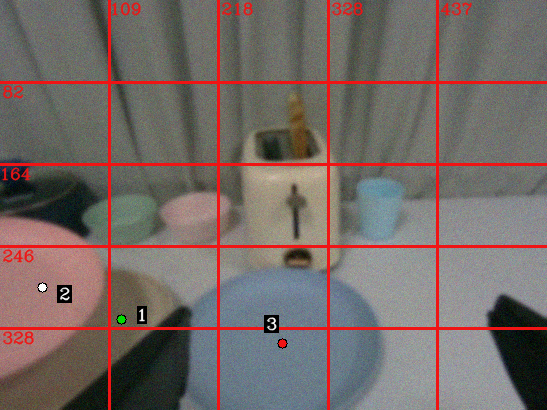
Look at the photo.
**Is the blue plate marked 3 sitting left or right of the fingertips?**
Left

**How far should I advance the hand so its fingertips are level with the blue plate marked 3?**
224 millimetres

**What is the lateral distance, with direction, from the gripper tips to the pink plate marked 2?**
Left: 283 millimetres

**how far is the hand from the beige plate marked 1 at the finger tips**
440 millimetres

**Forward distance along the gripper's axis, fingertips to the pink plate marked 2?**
231 millimetres

